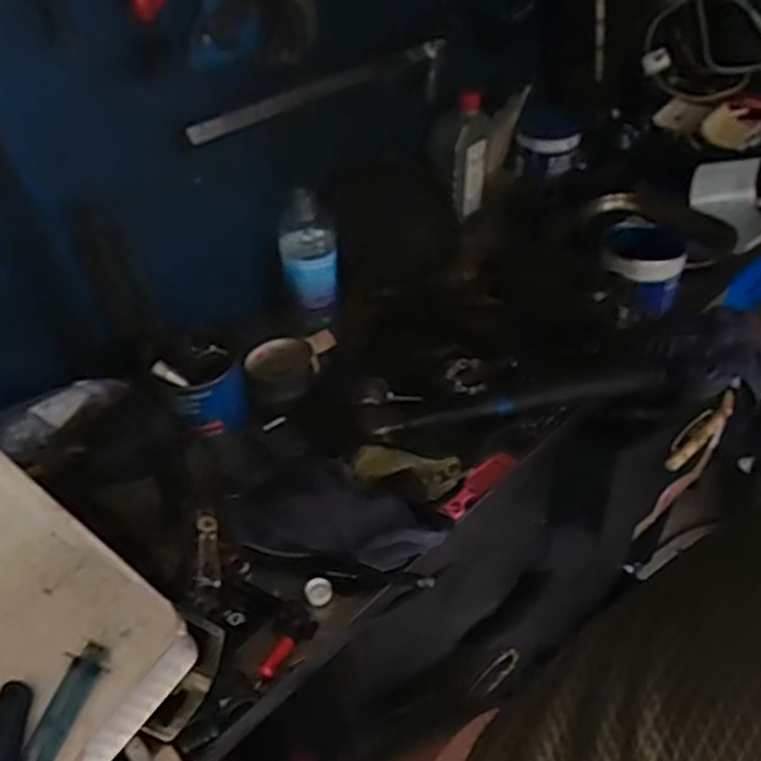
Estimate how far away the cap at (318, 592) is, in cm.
69.0
